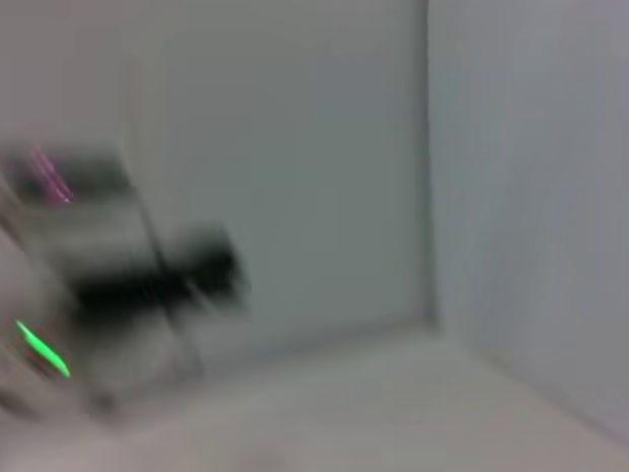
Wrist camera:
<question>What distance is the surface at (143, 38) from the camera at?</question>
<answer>0.658 metres from the camera.</answer>
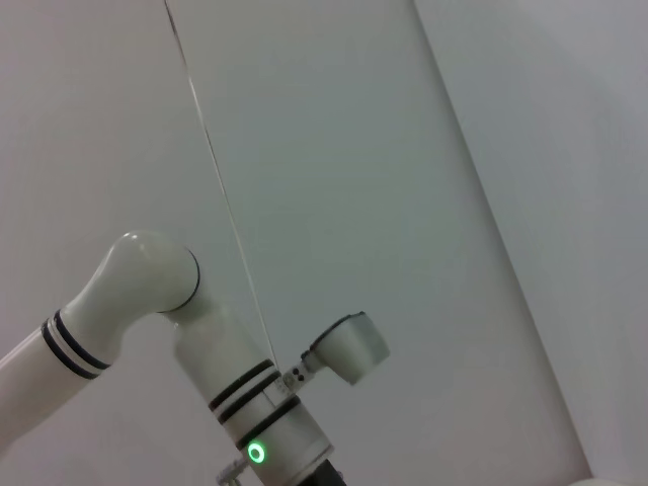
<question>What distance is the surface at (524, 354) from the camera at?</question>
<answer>0.985 metres from the camera.</answer>
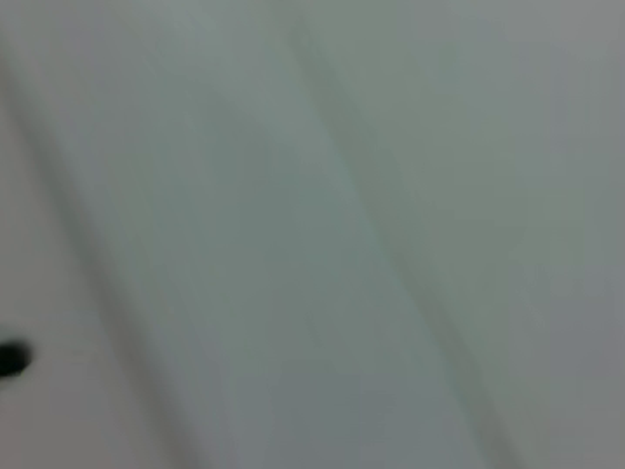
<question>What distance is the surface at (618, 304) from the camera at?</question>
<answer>0.637 metres from the camera.</answer>
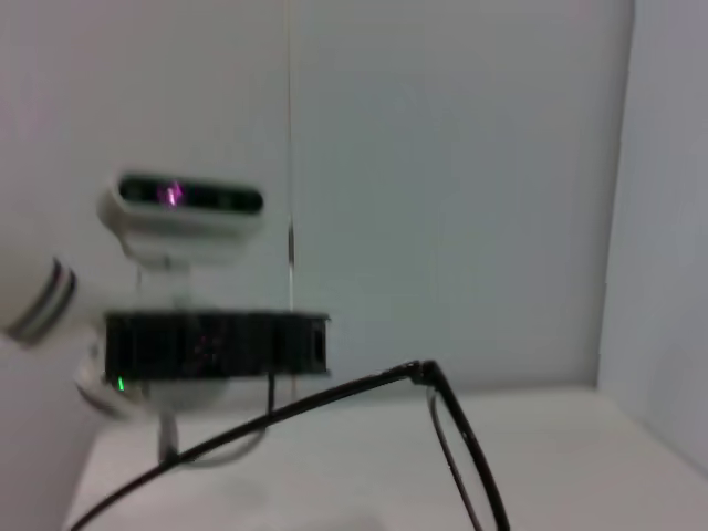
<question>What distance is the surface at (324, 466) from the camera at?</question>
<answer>0.718 metres from the camera.</answer>
